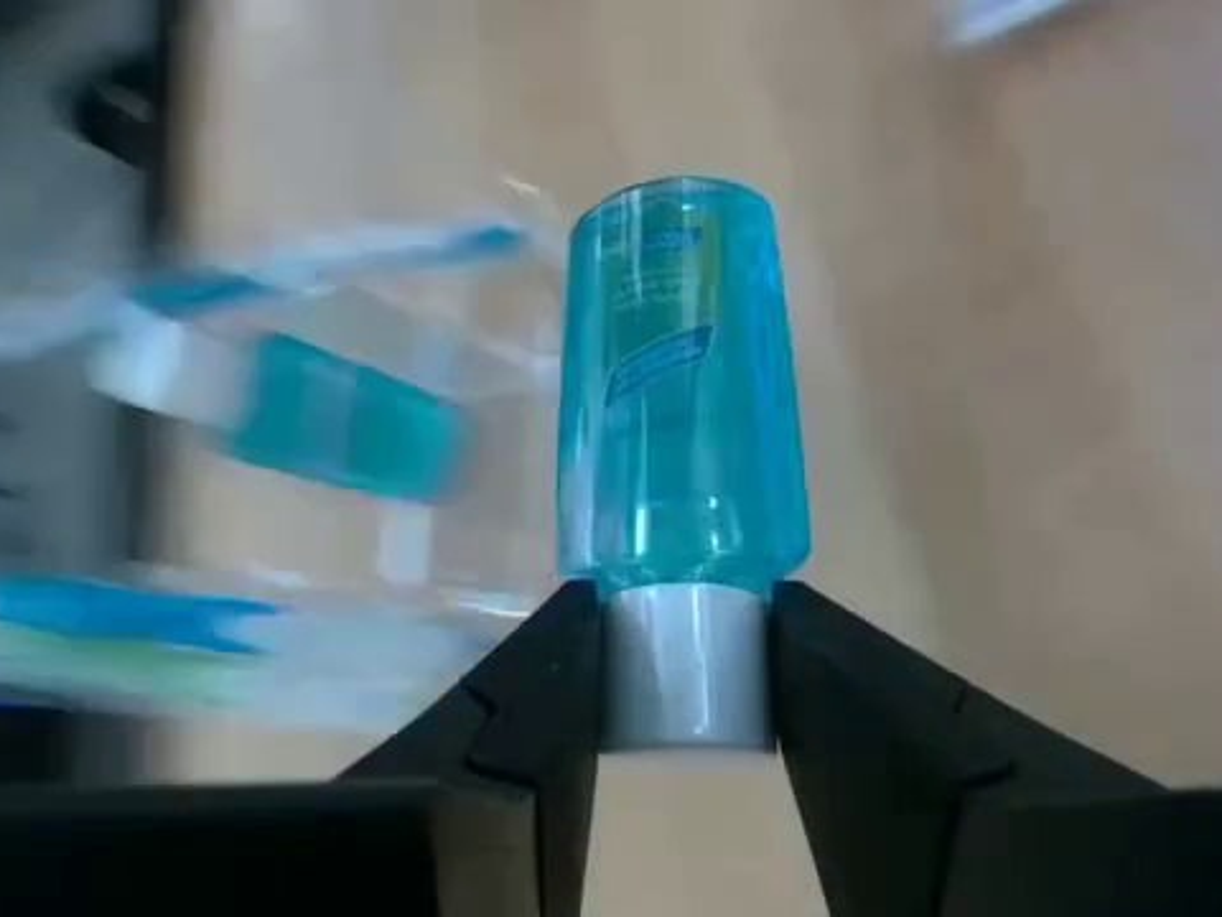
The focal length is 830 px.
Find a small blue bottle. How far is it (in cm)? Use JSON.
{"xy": [683, 500], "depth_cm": 9.8}
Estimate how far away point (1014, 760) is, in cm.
6.1
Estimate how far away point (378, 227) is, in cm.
31.7
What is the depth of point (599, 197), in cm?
25.1
